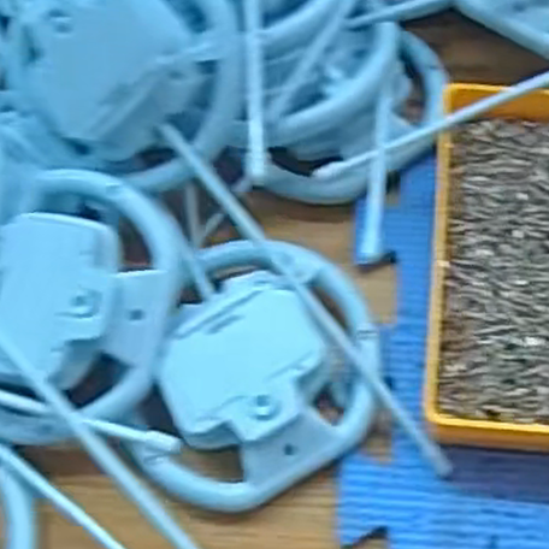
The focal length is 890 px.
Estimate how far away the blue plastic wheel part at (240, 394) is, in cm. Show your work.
Edge pixels: (244, 240), (244, 513)
Actual span ≈ 10.5 cm
Span in the image = 513 - 240 = 273 px
Distance = focal length × actual span / span in the image = 890 × 10.5 / 273 = 34.2 cm
